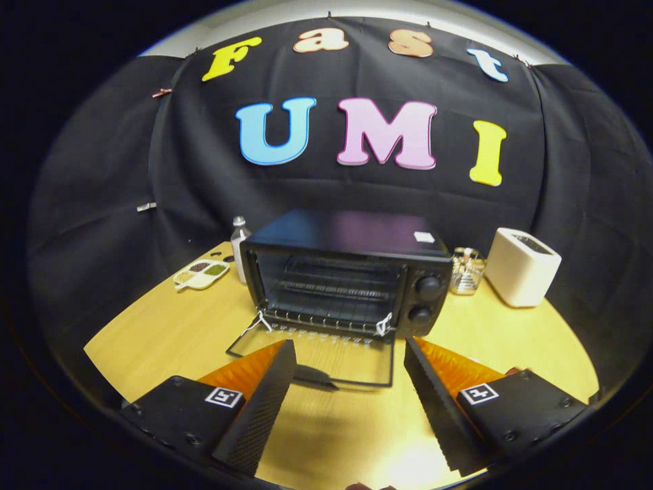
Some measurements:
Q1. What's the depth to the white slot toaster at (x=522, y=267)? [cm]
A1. roughly 35.2 cm

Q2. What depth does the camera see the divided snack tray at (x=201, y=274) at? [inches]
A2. roughly 22.5 in

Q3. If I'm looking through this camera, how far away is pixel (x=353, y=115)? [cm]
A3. roughly 66.5 cm

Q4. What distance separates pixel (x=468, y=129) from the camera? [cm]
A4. roughly 58.9 cm

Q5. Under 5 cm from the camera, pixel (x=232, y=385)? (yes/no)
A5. no

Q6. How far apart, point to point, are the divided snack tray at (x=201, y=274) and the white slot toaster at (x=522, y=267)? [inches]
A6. roughly 32.7 in

